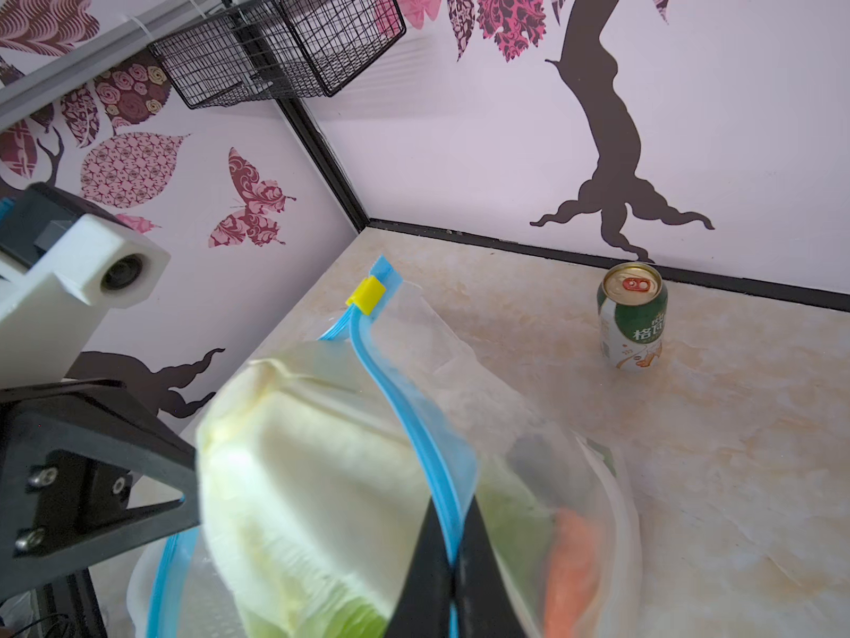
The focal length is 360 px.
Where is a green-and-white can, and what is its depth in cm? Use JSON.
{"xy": [631, 291], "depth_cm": 35.4}
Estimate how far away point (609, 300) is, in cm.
35.8
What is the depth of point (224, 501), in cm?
11.5
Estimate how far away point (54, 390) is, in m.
0.155
